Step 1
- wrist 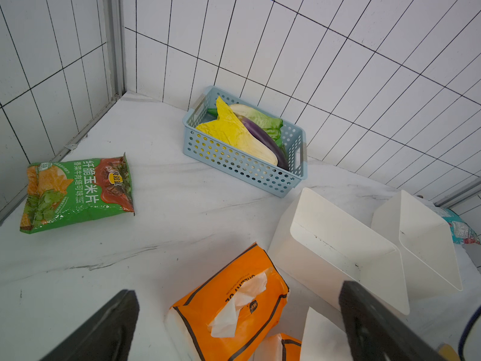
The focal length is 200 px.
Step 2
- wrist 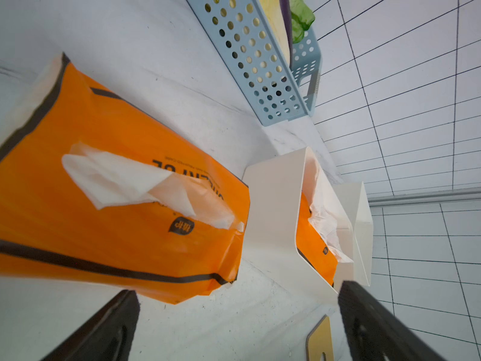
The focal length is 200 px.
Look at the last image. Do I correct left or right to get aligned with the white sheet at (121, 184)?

Left

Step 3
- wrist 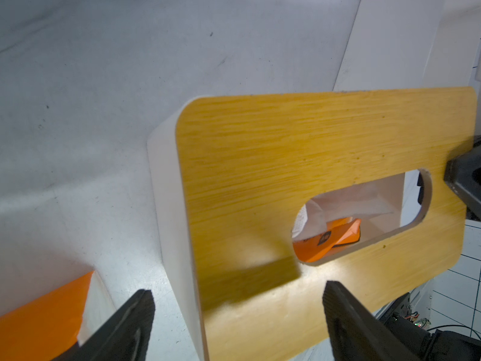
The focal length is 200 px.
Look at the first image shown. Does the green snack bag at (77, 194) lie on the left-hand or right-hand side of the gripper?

Left

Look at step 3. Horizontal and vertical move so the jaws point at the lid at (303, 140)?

Right 0.033 m / up 0.063 m

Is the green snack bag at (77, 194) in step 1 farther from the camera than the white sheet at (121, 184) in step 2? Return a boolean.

True

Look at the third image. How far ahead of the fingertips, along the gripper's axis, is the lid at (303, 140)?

0.023 m

